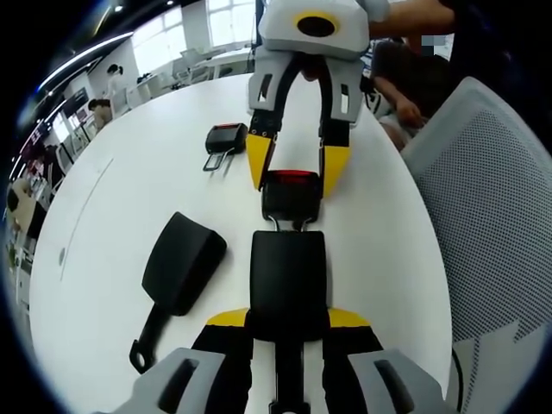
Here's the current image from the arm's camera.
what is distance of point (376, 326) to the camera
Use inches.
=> 4.6 in
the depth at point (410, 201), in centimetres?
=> 17.7 cm
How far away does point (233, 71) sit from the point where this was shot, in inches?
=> 69.6 in
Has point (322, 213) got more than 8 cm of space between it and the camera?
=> Yes
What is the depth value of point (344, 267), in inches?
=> 5.6 in
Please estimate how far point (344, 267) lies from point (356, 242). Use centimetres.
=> 2.7 cm
